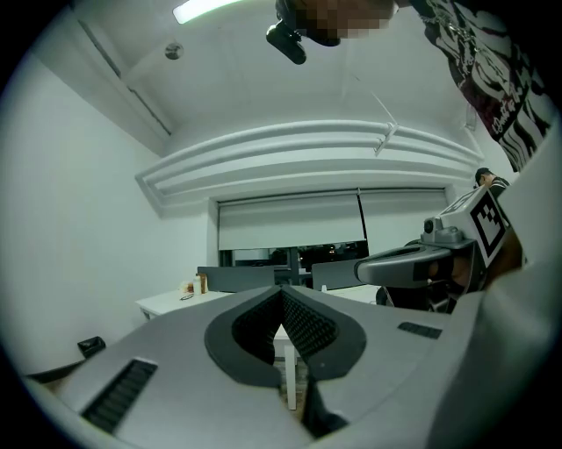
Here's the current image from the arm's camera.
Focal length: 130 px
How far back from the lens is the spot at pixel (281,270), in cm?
roughly 145.1 cm
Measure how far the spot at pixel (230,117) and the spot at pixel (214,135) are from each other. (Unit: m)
roughly 0.398 m
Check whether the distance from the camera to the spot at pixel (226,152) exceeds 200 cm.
no
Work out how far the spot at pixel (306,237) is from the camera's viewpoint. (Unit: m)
roughly 1.431 m
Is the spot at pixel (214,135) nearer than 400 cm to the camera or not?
yes
